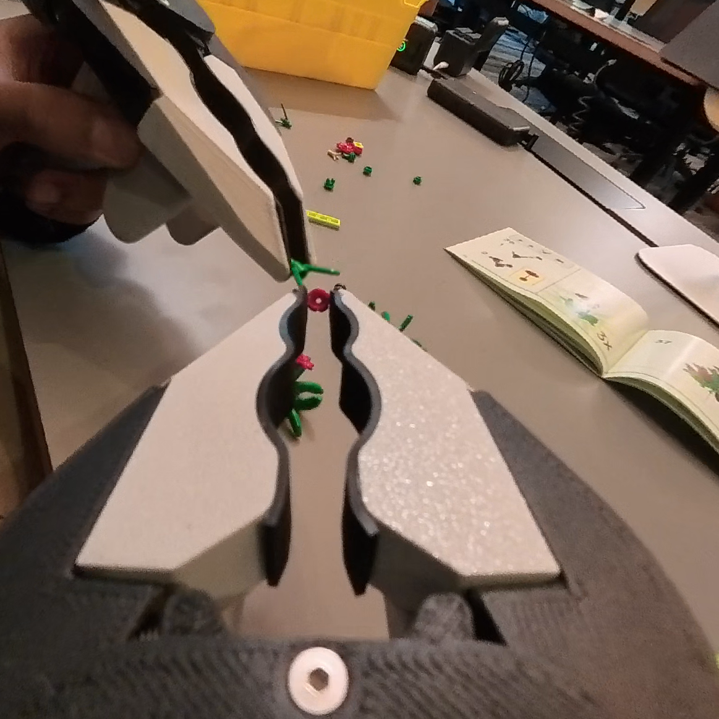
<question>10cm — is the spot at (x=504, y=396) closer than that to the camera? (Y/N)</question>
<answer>N.</answer>
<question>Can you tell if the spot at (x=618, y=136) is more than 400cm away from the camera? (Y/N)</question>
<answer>N.</answer>
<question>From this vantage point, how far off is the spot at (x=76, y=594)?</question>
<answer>6.0cm from the camera.</answer>
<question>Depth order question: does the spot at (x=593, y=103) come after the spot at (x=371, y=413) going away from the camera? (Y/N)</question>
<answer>Y.</answer>
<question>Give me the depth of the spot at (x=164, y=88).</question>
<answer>About 14.3cm.</answer>
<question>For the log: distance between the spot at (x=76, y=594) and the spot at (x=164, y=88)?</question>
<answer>Somewhere around 14.0cm.</answer>
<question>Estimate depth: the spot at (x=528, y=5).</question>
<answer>Looks like 210.4cm.</answer>
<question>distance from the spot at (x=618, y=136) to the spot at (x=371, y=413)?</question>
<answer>Around 248.6cm, point to point.</answer>
